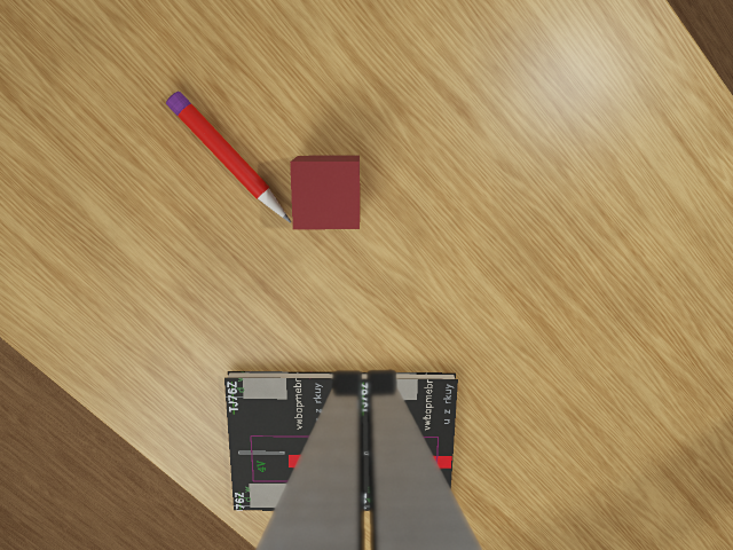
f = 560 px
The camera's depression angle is 73 degrees.
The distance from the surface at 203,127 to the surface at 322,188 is 4.4 in.
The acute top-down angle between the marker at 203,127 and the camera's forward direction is 41 degrees.
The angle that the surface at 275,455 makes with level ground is 0 degrees.
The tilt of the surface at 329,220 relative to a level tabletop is 0 degrees.
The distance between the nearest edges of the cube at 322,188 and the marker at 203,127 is 0.3 in.
